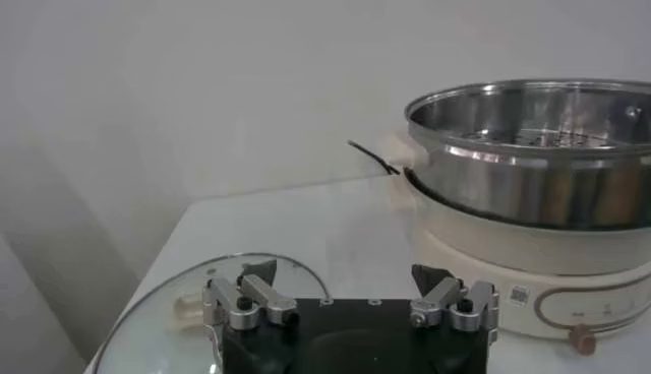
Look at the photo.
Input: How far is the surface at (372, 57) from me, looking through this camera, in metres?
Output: 0.645
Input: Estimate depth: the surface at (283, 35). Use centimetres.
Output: 61.9
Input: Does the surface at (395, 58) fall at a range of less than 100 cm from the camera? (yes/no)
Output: Yes.
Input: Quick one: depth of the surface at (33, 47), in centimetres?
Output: 59.6
